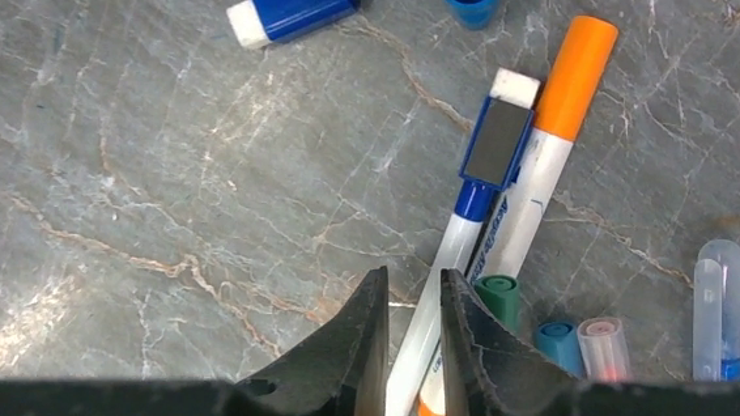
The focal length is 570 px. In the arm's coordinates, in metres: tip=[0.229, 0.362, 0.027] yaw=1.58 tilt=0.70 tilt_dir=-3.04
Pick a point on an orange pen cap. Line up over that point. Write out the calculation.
Orange pen cap: pixel (591, 34)
Spot straight below the gripper: (420, 261)
Offset right in the image ≈ 0.044 m
Offset up in the image ≈ 0.063 m
Image right, in the arm's axes = (cos(yaw), sin(yaw)) = (cos(1.58), sin(1.58)) = (-0.009, 1.000)
Image up, in the arm's axes = (-sin(yaw), cos(yaw)) = (-1.000, -0.009)
Move = offset right × image right + offset up × image up = 0.044 × (-0.009, 1.000) + 0.063 × (-1.000, -0.009) = (-0.063, 0.043) m
New position = tip + move = (0.229, 0.362) + (-0.063, 0.043) = (0.166, 0.405) m
Distance to move = √((-0.063)² + 0.043²) = 0.076 m
Lined up before the move (within 0.02 m)? 0.076 ≥ 0.02, so no
